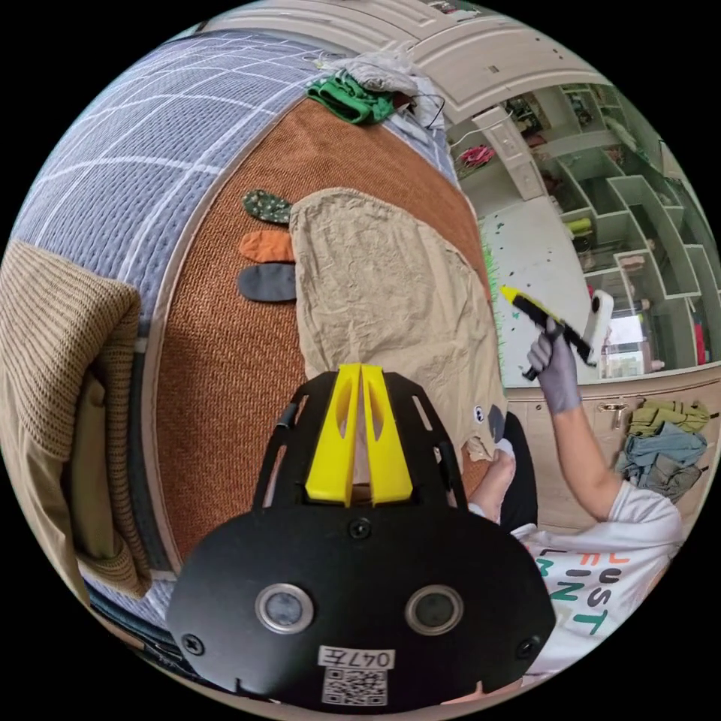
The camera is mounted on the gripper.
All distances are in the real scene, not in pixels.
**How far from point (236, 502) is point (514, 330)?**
310.9 centimeters

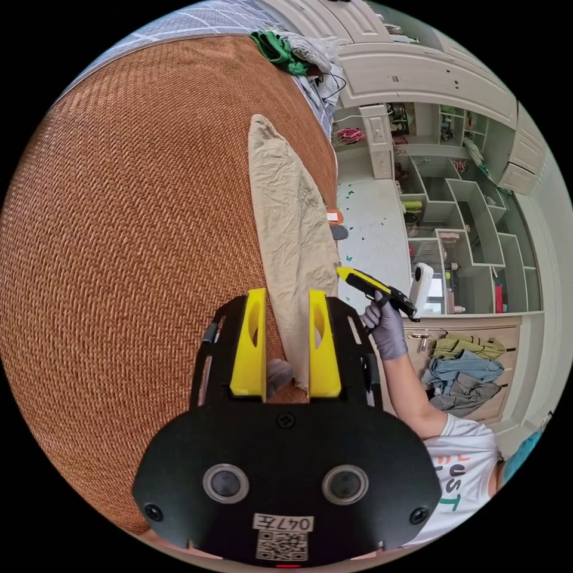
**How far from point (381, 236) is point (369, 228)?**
26.3 centimeters

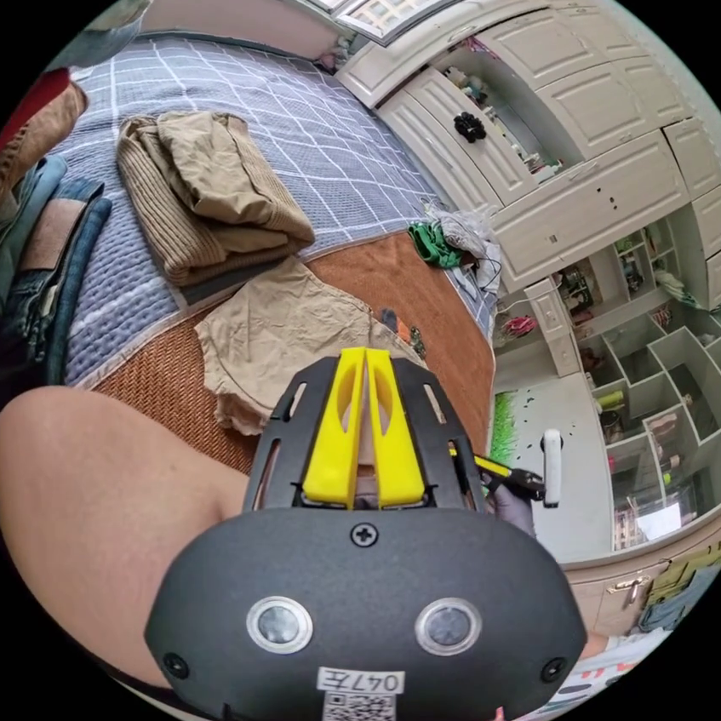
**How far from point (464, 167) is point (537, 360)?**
319.3 centimeters

